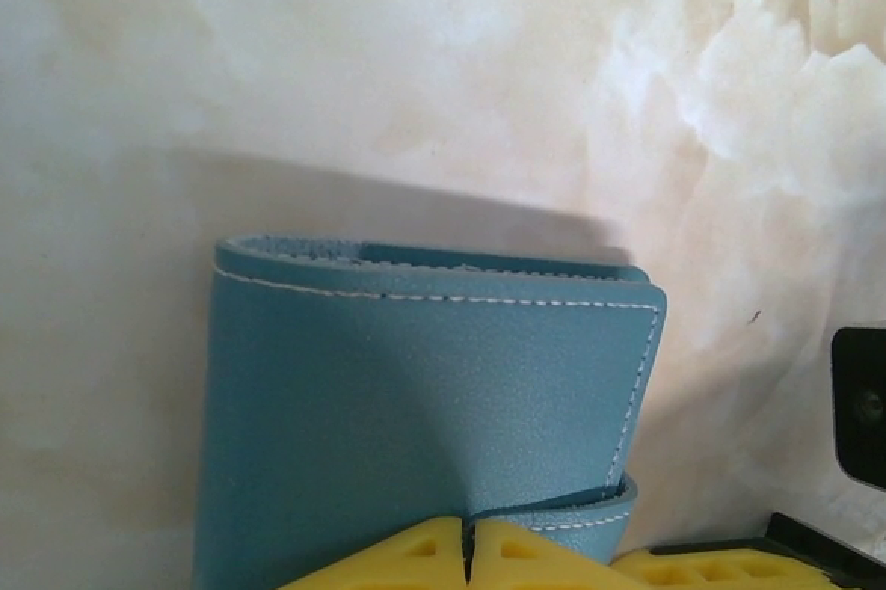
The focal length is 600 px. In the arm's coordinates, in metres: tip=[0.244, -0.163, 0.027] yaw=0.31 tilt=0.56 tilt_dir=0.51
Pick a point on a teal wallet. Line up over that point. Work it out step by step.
Teal wallet: at (429, 405)
Where the gripper would land: (418, 494)
Error right in the picture ≈ -0.006 m
Error up in the picture ≈ 0.027 m
Picture right, in the arm's axes = (cos(yaw), sin(yaw)) = (cos(0.31), sin(0.31)) = (0.952, 0.305)
Picture up, in the arm's axes = (-sin(yaw), cos(yaw)) = (-0.305, 0.952)
Move = error right × picture right + error up × picture up = -0.006 × (0.952, 0.305) + 0.027 × (-0.305, 0.952) = (-0.014, 0.024) m
Goal = tip + move = (0.244, -0.163) + (-0.014, 0.024) = (0.230, -0.139) m
Length of the move = √((-0.014)² + 0.024²) = 0.028 m
Lined up already (within 0.02 m)? 0.028 ≥ 0.02, so no
